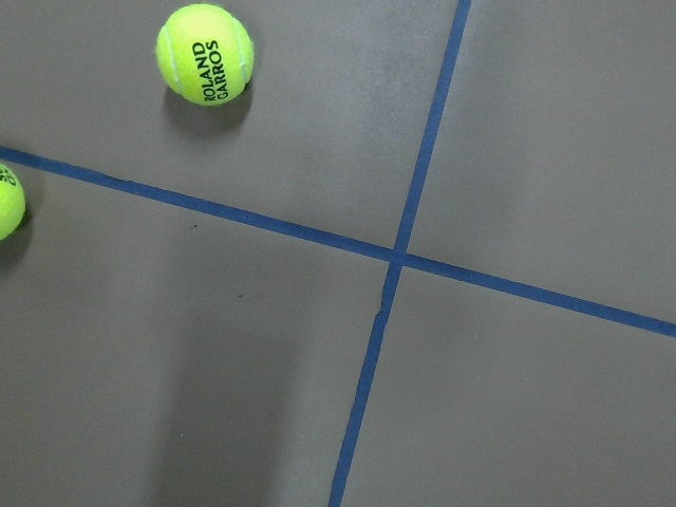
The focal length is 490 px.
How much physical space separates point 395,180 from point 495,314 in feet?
0.422

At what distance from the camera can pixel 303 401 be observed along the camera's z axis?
368mm

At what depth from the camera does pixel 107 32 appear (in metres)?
0.392

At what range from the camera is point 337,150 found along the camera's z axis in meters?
0.383

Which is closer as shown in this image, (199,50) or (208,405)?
(199,50)

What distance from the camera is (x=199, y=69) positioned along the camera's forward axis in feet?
1.084

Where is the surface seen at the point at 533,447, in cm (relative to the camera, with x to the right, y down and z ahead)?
(14.5, 14.6, 36.5)

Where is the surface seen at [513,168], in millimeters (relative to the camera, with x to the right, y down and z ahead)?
(136, -65, 382)

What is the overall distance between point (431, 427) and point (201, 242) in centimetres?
22.5

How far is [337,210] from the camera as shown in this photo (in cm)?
38.0

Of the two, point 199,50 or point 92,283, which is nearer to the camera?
point 199,50

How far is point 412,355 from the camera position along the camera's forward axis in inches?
14.60

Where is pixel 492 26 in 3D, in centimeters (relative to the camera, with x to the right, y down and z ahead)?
(12.3, -18.0, 39.0)

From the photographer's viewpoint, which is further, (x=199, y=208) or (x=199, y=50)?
(x=199, y=208)

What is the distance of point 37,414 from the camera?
369mm

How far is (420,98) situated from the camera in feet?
1.268

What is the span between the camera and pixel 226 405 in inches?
14.51

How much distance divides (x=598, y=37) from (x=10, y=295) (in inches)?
19.89

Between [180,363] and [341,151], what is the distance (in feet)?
0.673

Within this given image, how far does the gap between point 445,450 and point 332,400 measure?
3.62 inches

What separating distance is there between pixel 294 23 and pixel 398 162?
0.458 ft
